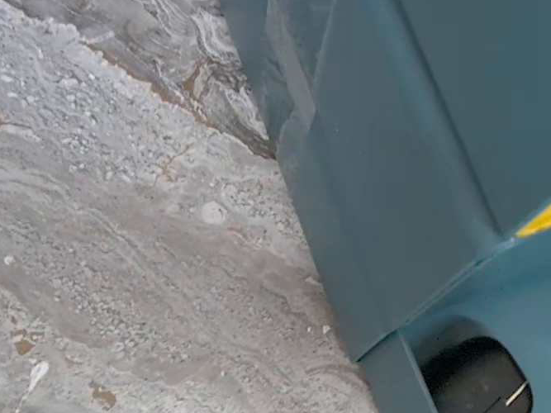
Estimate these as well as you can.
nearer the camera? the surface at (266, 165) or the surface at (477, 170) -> The surface at (477, 170).
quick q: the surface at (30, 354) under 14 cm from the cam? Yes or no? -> No.
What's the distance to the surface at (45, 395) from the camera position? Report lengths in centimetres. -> 23.6 cm.
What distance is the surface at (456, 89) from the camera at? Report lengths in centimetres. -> 11.0 cm.
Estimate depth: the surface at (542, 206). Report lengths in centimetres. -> 9.3 cm.
